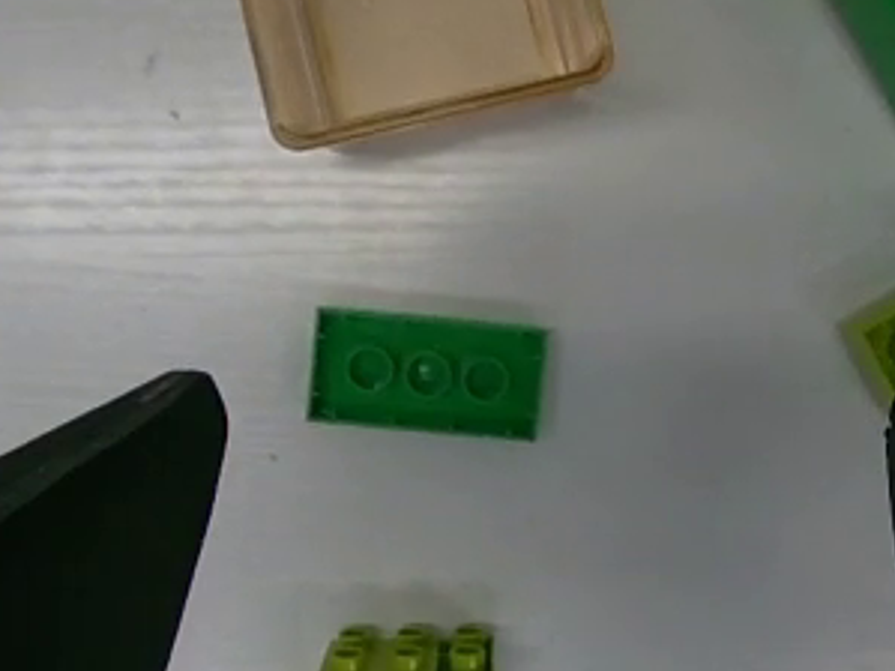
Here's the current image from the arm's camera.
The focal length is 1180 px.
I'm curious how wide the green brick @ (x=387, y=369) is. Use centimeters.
3.2 centimeters

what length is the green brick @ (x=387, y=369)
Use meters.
0.062 meters

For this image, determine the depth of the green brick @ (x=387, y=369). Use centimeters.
32.3 centimeters

